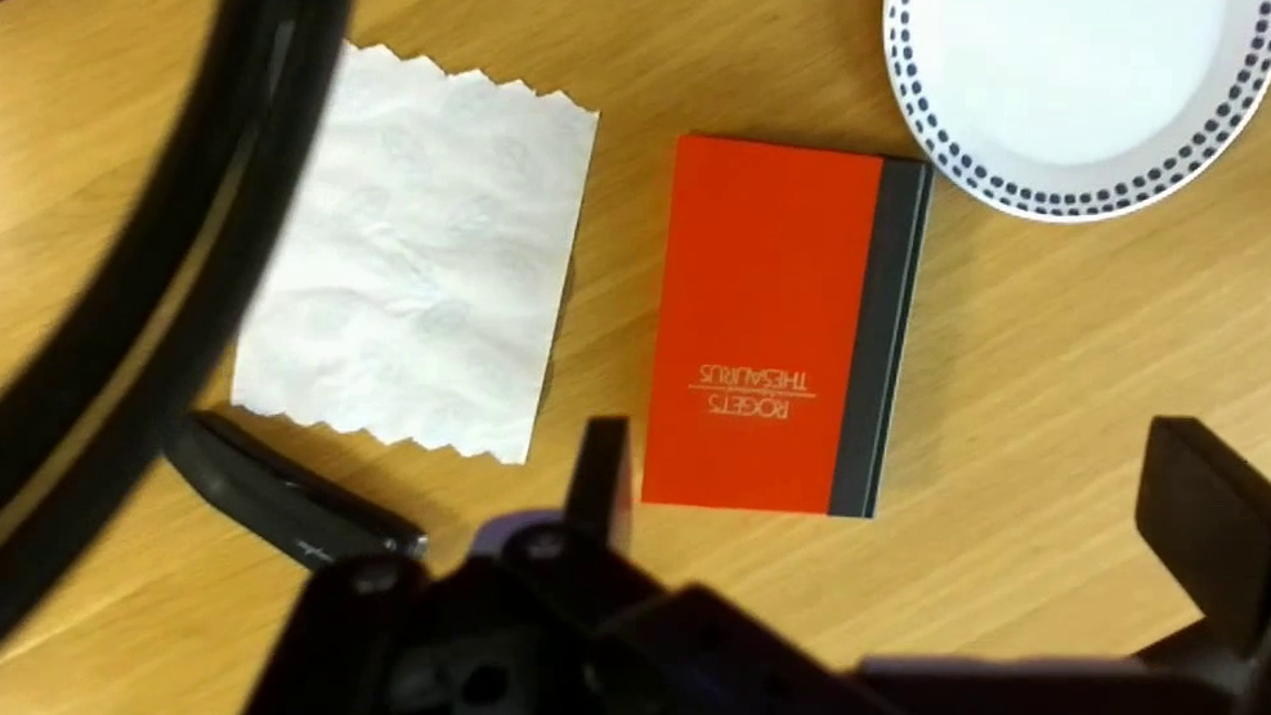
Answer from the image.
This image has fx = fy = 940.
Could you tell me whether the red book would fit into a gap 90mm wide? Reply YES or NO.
NO
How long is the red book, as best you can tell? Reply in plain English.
Lengthwise, the red book comes in at around 233mm.
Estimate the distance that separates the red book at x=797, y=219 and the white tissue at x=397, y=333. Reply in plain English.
Taking depth into account, the red book at x=797, y=219 and the white tissue at x=397, y=333 are 268mm apart.
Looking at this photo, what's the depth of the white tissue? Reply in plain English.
The camera is separated from the white tissue by 614mm.
